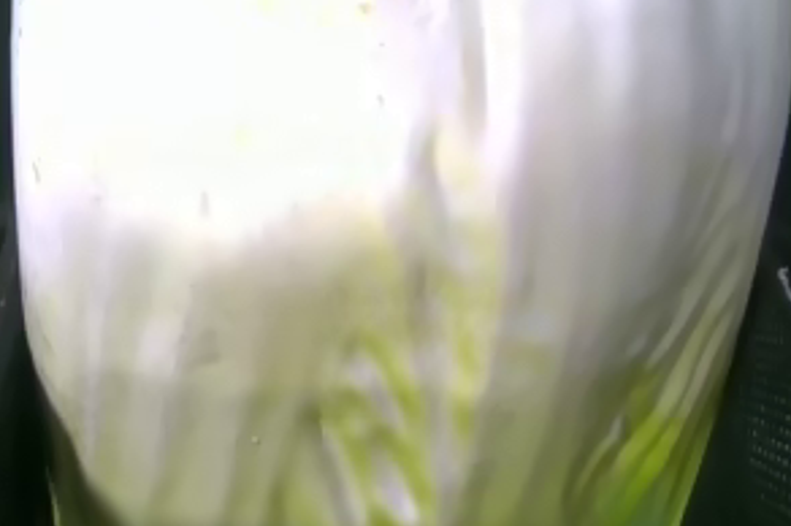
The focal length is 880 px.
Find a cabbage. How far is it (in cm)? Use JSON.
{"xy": [402, 231], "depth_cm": 7.5}
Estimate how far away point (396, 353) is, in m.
0.078
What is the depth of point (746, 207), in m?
0.089
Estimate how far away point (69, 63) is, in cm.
7.9
